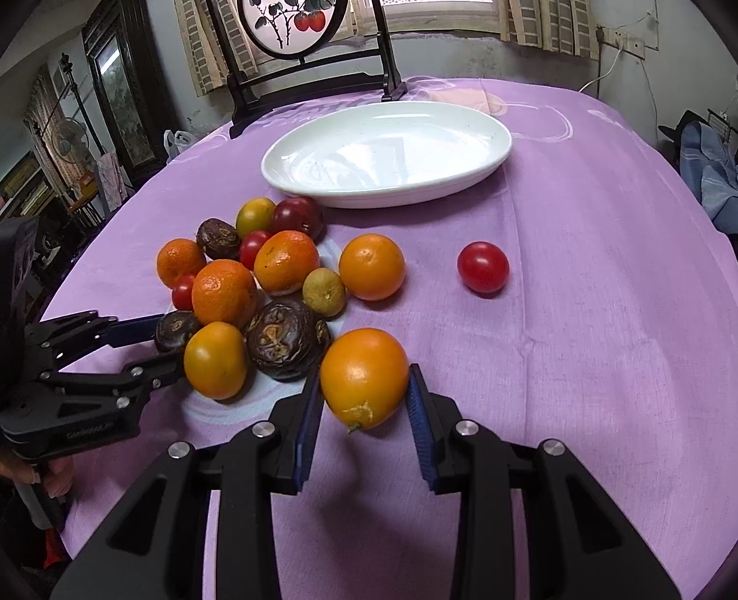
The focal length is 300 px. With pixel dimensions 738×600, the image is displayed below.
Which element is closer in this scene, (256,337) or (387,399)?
(387,399)

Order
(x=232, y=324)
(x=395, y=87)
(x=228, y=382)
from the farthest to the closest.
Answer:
(x=395, y=87), (x=232, y=324), (x=228, y=382)

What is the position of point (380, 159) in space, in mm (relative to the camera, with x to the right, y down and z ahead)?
(12, -143, 276)

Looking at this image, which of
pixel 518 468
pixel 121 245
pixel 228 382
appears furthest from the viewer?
pixel 121 245

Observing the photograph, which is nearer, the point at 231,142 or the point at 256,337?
the point at 256,337

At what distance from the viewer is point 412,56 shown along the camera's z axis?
79.4cm

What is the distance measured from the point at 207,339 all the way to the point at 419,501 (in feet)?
0.41

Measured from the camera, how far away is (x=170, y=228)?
29.4cm

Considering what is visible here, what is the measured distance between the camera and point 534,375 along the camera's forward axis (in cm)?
12.3

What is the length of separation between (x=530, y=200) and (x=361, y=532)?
0.24 m

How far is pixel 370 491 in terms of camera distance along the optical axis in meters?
0.11

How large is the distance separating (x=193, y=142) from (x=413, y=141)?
1.17 m

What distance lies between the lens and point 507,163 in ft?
0.78

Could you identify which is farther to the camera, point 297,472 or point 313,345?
point 313,345

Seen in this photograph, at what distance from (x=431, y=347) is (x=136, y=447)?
197 millimetres

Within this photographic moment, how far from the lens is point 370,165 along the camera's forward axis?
10.66 inches

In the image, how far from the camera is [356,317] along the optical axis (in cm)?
16.7

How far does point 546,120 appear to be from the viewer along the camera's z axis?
289mm

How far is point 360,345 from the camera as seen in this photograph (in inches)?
4.16

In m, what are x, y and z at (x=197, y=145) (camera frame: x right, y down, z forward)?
(-0.373, -0.335, 0.497)

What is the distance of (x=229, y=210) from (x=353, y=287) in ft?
0.67

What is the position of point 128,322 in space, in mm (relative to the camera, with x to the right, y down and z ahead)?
(-170, 16, 156)

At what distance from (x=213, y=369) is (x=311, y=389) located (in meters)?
0.07
